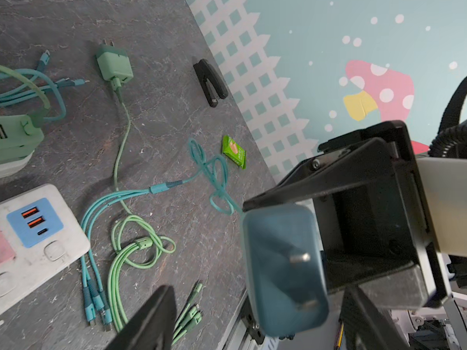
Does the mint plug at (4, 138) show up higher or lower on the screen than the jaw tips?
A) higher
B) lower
A) higher
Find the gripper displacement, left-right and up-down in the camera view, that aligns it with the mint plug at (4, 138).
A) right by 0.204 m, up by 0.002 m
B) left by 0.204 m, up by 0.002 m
B) left by 0.204 m, up by 0.002 m
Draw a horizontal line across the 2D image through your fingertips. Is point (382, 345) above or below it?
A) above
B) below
B) below
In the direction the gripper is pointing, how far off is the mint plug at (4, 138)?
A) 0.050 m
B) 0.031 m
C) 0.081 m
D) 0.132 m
D) 0.132 m
